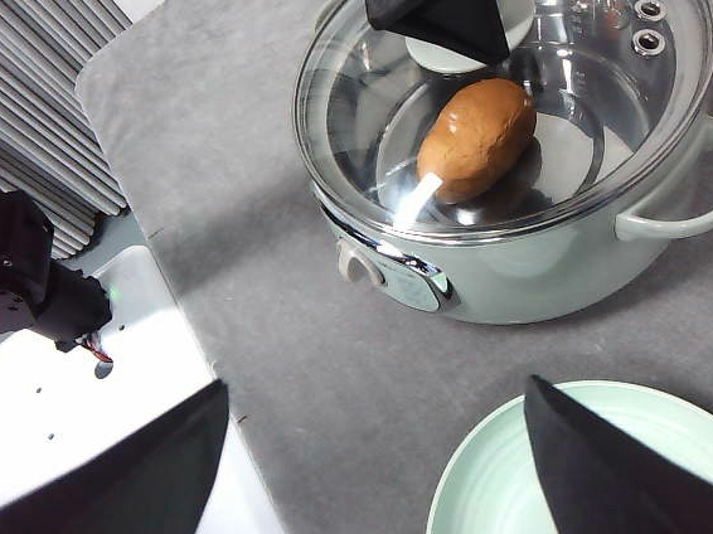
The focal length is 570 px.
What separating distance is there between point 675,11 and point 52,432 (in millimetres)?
555

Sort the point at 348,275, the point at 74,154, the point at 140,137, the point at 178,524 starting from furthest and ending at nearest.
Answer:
1. the point at 74,154
2. the point at 140,137
3. the point at 348,275
4. the point at 178,524

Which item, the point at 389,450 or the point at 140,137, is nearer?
the point at 389,450

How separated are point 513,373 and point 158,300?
321 millimetres

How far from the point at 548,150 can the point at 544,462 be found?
13.37 inches

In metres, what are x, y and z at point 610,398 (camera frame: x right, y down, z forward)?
(0.152, 0.079, 0.338)

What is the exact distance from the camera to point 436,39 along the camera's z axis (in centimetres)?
29.7

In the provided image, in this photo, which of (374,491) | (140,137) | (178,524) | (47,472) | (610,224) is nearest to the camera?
(178,524)

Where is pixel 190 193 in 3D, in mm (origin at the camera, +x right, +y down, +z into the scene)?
(-164, -73, 570)

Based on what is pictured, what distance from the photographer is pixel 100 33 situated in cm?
142.0

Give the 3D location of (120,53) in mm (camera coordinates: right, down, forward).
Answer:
(-294, -266, 722)

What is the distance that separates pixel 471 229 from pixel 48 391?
1.408ft

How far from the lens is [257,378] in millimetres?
453

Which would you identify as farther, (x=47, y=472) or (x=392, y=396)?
(x=47, y=472)

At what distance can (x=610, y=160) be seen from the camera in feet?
1.255

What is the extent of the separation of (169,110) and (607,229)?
1.676 ft

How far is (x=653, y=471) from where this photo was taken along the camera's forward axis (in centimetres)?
8.4

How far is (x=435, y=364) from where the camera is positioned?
40.6cm

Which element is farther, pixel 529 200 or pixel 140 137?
pixel 140 137

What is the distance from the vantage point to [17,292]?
0.448 m

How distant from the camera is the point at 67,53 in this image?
54.79 inches

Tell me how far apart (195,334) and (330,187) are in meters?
0.219

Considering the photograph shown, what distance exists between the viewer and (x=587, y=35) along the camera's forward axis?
0.373 m
